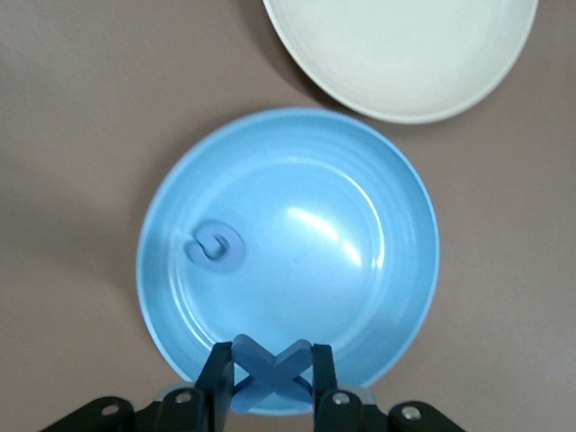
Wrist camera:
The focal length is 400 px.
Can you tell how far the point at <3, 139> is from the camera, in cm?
22.4
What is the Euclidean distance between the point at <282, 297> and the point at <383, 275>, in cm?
7.6
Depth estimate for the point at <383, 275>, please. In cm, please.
28.9
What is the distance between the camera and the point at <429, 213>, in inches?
10.7
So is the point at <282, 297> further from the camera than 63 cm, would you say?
nope
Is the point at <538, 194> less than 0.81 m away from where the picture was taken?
yep
